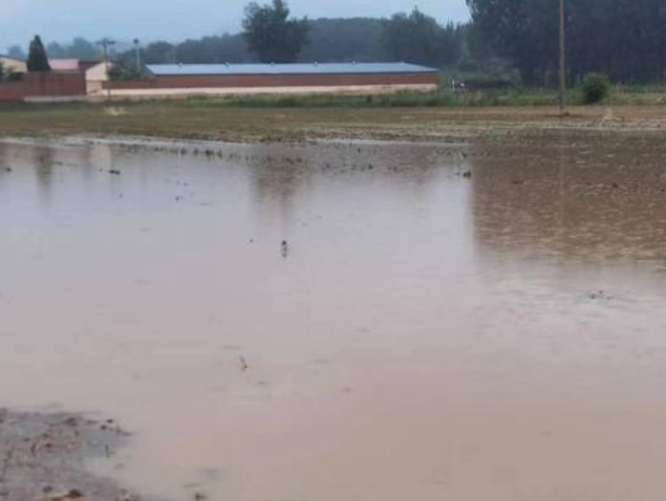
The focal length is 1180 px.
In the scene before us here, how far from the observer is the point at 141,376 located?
7.67 metres

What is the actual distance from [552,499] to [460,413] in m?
1.37

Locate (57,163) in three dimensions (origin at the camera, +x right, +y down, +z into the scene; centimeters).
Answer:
(-662, -207, 2841)

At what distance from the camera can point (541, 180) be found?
1987cm

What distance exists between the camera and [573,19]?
3124 inches

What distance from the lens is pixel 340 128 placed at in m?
41.7

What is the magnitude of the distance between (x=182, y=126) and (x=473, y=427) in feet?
135

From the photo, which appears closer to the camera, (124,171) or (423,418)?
(423,418)

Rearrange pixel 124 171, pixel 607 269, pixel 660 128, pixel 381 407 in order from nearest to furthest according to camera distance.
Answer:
pixel 381 407 → pixel 607 269 → pixel 124 171 → pixel 660 128

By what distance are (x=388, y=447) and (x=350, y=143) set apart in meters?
27.1

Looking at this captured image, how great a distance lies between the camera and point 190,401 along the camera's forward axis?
7.06m

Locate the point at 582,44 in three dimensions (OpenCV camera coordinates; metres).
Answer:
(16.87, -13.90, 79.82)

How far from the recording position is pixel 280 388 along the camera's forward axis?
7259 mm

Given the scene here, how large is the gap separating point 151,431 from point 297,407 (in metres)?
0.88

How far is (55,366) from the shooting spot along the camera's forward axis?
7.94m

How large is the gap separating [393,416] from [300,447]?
72 cm

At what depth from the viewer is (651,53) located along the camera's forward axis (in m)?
78.6

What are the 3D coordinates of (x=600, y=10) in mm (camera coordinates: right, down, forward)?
(17523, -15709, 77462)

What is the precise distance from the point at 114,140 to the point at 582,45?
48.7 metres

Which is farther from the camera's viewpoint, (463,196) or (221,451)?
(463,196)

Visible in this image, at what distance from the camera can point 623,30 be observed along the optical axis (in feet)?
256

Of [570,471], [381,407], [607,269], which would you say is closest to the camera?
[570,471]

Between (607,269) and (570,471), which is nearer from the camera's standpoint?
(570,471)
